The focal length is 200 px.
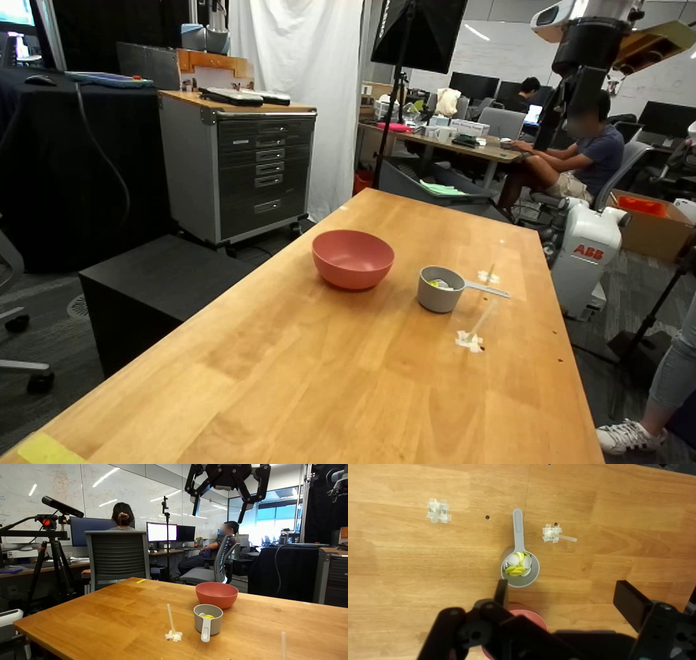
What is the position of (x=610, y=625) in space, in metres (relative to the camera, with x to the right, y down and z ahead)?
(0.279, 0.200, 0.637)

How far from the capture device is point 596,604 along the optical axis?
592 mm

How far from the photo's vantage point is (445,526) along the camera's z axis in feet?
1.392

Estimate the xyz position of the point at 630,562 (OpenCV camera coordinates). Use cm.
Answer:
(30.0, -0.1, 56.0)

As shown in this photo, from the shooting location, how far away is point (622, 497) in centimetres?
48.2

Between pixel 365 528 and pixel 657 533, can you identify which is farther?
pixel 657 533

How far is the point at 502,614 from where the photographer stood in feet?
0.353

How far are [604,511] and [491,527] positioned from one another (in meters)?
0.275

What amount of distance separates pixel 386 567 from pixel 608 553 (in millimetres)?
534

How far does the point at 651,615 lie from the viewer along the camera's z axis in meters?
0.100

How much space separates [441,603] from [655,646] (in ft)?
1.599

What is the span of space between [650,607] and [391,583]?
19.45 inches

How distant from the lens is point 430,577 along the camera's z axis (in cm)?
46.0

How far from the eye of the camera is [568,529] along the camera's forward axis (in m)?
0.485

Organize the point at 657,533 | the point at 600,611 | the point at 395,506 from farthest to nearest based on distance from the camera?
the point at 600,611
the point at 657,533
the point at 395,506

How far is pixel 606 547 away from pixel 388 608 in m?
0.557

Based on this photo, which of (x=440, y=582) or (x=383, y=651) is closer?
(x=440, y=582)

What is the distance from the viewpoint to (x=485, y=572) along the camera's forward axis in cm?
48.3

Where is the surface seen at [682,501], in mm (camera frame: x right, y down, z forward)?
(417, -162, 521)

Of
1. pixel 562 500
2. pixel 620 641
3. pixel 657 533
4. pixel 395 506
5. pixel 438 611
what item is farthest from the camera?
pixel 657 533

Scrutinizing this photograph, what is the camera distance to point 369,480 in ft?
1.204

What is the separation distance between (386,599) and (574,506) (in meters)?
0.485

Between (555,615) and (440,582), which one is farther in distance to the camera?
(555,615)
